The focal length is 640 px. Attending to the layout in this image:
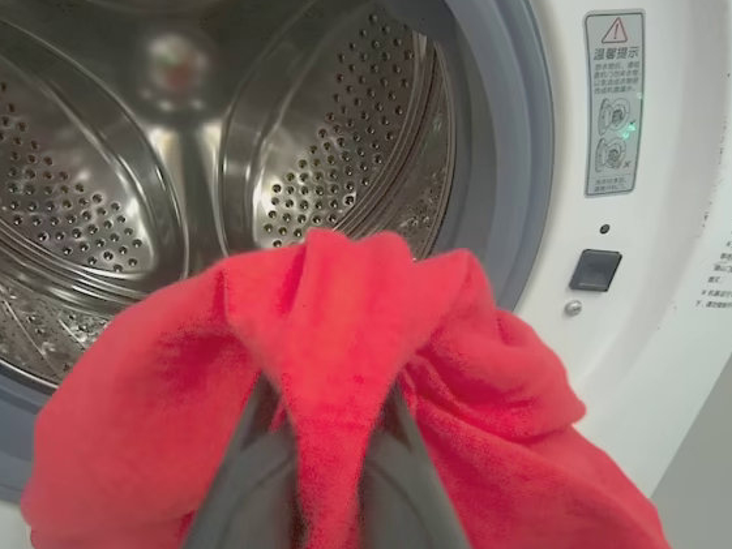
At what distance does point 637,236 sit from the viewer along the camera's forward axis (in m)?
0.318

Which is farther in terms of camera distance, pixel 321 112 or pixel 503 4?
pixel 321 112

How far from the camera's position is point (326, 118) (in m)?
0.564

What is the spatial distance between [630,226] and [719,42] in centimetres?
9.1

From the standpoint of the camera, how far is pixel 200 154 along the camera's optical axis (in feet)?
1.907

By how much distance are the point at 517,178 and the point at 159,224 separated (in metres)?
0.417

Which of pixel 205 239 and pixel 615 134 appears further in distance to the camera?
pixel 205 239

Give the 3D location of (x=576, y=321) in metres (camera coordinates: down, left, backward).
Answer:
(0.024, -0.108, -0.336)

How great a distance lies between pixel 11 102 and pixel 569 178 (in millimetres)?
425

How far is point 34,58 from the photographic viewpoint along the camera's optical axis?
0.467 meters

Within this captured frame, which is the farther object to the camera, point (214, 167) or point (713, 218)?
point (214, 167)

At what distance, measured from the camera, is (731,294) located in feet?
1.089

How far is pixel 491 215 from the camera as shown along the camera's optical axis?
29.2 cm

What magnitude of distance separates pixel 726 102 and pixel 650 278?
93 millimetres

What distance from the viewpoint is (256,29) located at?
51.2cm

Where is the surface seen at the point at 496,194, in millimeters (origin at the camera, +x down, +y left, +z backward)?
(-35, -58, -285)

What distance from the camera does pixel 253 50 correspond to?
52.5 cm

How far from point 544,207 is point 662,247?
0.224 feet

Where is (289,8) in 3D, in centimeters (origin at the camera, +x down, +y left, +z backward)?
(-21.6, 6.2, -50.4)

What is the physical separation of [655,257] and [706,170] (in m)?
0.050

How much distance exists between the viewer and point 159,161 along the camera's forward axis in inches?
22.76
